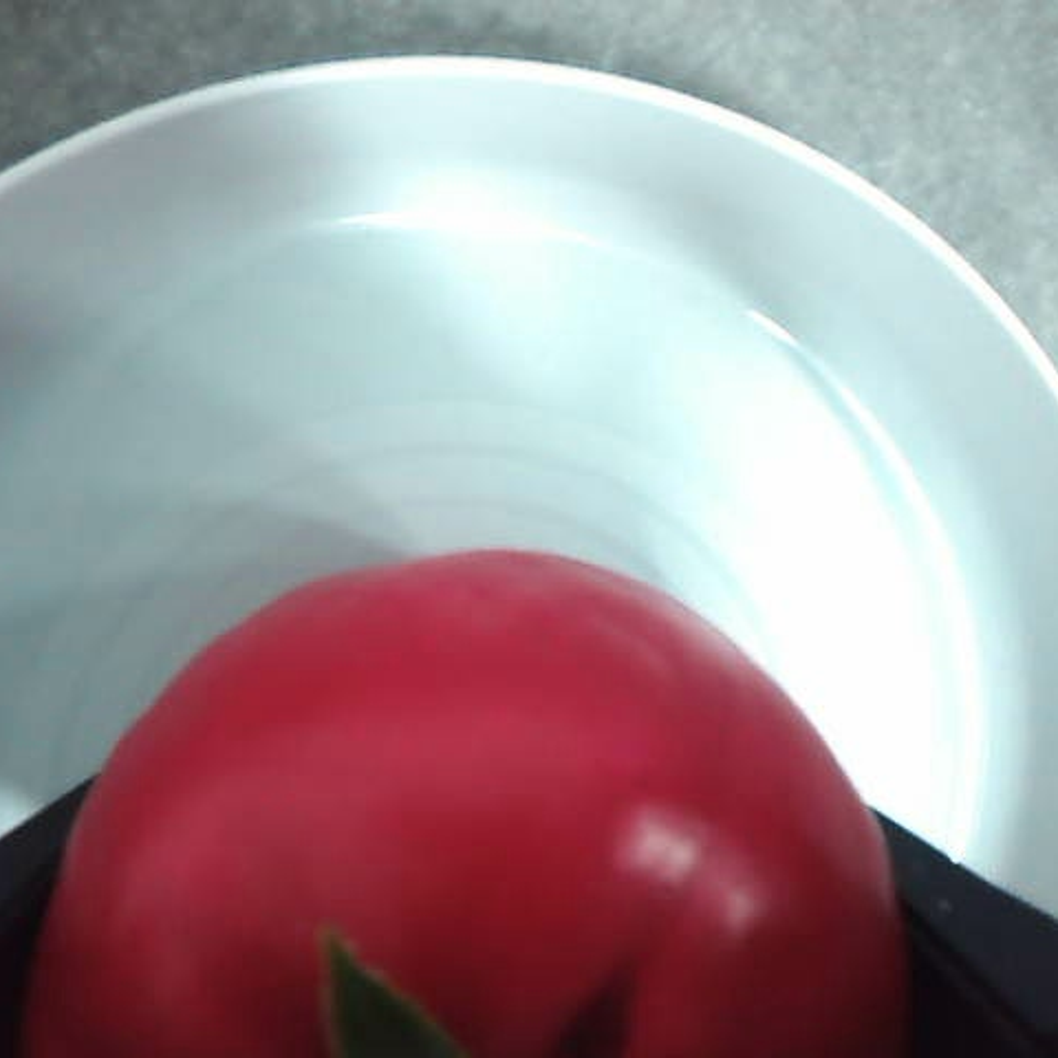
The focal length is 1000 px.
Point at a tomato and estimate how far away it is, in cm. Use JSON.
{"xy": [492, 765], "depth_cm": 6.7}
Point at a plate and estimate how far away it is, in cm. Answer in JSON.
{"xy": [283, 329], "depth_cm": 11.7}
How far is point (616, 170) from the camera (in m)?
0.112
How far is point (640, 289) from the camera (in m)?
0.121
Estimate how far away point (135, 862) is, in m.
0.071
